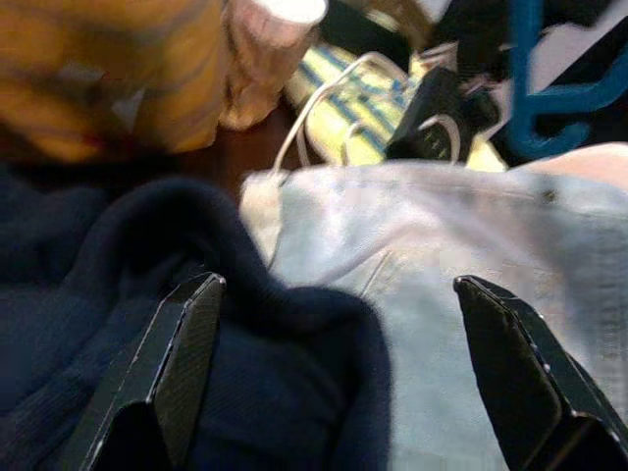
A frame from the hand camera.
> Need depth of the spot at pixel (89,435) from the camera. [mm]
About 60 mm from the camera.
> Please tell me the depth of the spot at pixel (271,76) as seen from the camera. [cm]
Maybe 29.9 cm.
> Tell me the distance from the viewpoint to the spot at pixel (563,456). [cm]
6.9 cm from the camera.
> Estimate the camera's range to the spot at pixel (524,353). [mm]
Around 76 mm.
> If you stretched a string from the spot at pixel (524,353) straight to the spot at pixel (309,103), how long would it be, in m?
Estimated: 0.316 m.
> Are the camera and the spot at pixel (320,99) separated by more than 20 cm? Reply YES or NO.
YES
